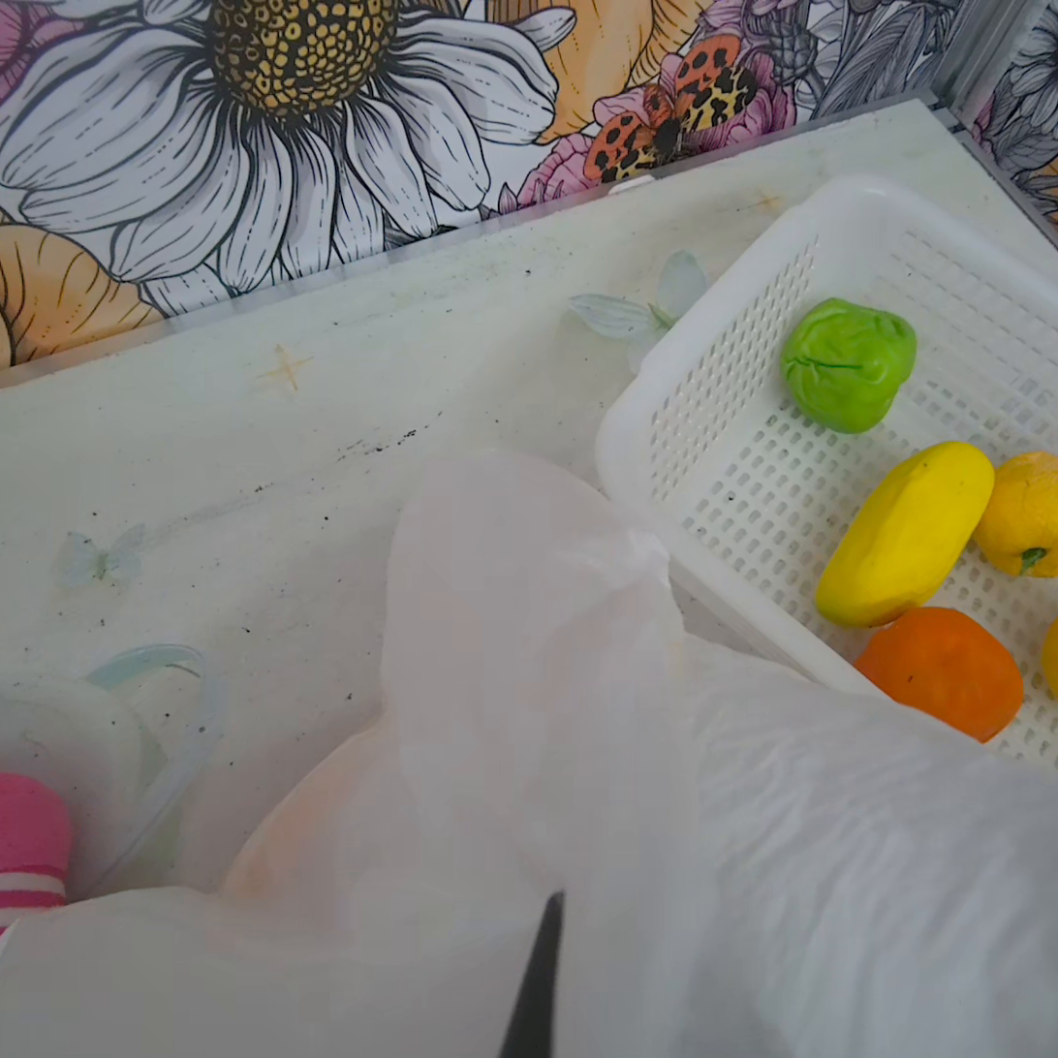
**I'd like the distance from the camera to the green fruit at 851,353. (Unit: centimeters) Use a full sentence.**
The z-distance from the camera to the green fruit at 851,353 is 37.9 cm.

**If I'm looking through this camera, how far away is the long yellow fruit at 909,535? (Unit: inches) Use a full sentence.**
From the lens, the long yellow fruit at 909,535 is about 13.9 in away.

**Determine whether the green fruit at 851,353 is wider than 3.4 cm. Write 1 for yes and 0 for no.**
1

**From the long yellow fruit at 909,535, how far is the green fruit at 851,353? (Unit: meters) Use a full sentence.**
The direct distance between the long yellow fruit at 909,535 and the green fruit at 851,353 works out to 0.105 m.

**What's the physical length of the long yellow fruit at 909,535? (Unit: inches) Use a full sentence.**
The estimate for the length of the long yellow fruit at 909,535 is 4.7 in.

